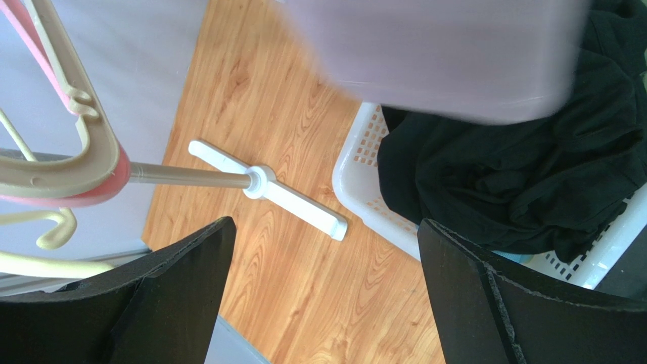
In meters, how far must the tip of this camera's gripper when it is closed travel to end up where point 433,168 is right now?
0.172

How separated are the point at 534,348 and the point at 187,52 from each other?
75.5 centimetres

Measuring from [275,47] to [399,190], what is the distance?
37.6cm

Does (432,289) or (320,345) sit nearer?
(432,289)

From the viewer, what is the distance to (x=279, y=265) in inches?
22.11

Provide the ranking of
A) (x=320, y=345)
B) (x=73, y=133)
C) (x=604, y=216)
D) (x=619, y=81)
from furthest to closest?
1. (x=73, y=133)
2. (x=320, y=345)
3. (x=604, y=216)
4. (x=619, y=81)

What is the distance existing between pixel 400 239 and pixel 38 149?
603 mm

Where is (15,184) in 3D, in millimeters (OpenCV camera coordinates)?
(-216, 0, 224)

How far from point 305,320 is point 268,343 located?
9.8 centimetres

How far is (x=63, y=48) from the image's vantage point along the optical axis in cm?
24.3

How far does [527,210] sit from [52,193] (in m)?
0.382

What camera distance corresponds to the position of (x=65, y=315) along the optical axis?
53 mm

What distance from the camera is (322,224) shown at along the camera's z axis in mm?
495

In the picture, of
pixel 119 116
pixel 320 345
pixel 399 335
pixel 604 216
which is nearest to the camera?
pixel 604 216

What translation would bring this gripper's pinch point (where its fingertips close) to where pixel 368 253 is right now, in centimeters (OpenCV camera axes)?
(5.9, 8.1, 33.1)

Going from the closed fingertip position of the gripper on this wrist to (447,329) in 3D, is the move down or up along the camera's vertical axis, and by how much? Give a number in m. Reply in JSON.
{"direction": "down", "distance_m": 0.031}

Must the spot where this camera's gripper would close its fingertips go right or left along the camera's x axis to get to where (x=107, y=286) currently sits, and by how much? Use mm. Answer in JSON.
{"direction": "left", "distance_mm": 47}

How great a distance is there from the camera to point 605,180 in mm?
247

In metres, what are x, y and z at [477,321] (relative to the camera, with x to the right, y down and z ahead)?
(0.041, 0.038, 0.090)

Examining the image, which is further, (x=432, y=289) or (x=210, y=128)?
(x=210, y=128)

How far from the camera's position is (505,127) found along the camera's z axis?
0.256 m

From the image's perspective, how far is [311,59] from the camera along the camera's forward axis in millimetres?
531

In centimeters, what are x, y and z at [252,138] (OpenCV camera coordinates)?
(-13.6, -8.5, 59.4)

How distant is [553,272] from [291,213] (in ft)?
1.206

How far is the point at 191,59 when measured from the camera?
0.682 m

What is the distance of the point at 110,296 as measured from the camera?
0.064 m
